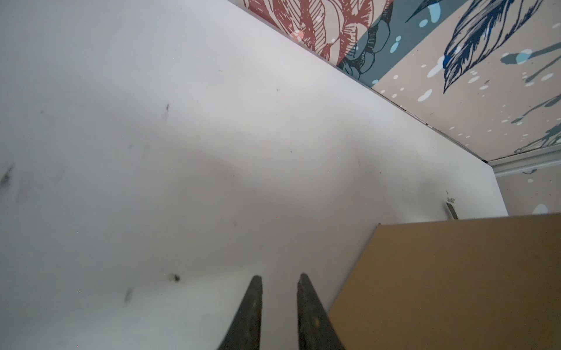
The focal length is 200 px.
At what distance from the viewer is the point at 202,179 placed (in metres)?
0.153

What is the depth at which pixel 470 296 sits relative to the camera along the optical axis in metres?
0.120

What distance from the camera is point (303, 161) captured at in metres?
0.210

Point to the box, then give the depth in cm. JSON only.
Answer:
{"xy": [455, 281], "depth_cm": 13.3}

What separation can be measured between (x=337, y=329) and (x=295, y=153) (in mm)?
146

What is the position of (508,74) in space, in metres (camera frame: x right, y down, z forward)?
(0.409, -0.160, 0.349)

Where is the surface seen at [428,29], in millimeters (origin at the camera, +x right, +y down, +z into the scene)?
(218, -192, 286)

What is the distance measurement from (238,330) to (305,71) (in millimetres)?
259

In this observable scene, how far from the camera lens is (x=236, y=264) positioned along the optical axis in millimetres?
148

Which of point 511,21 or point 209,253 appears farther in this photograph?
point 511,21

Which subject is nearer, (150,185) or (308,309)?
(308,309)

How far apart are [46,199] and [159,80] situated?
0.330ft

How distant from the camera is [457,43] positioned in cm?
30.3

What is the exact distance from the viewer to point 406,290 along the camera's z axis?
147 mm

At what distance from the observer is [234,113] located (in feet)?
0.601

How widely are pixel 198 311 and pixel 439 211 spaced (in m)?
0.388

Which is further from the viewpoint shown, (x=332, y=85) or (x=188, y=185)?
(x=332, y=85)

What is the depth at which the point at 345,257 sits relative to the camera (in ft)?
0.666
